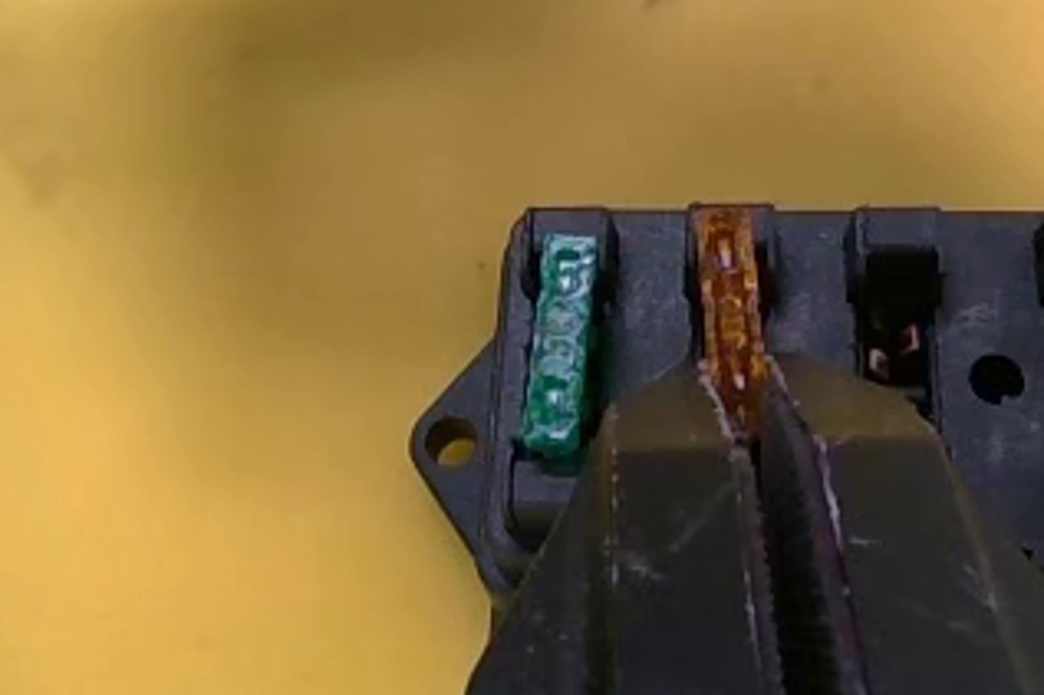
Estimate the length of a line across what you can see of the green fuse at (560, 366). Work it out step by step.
Actual span ≈ 2.1 cm
Edge pixels: (549, 462), (576, 236)
Apparent span = √((576 − 549)² + (462 − 236)²) = 228 px
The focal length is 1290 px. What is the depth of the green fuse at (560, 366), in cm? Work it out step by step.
Distance = focal length × actual span / apparent span = 1290 × 2.1 / 228 = 11.9 cm
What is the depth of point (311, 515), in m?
0.140
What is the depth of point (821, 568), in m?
0.069
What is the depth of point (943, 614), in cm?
6.6
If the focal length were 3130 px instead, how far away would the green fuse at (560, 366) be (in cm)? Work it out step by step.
Distance = focal length × actual span / apparent span = 3130 × 2.1 / 228 = 28.8 cm
